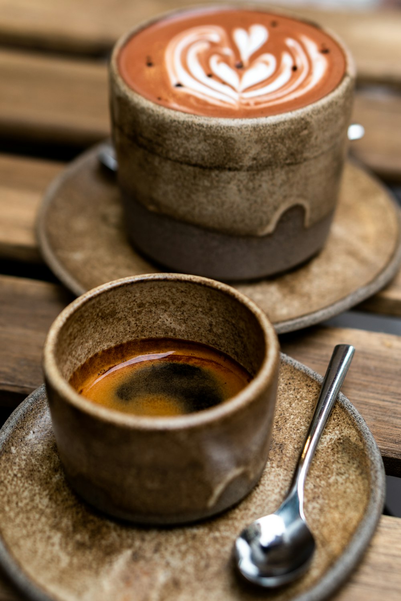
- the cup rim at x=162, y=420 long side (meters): 0.06
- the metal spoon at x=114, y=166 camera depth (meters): 0.43
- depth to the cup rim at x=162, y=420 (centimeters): 26
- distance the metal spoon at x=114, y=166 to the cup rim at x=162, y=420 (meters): 0.19
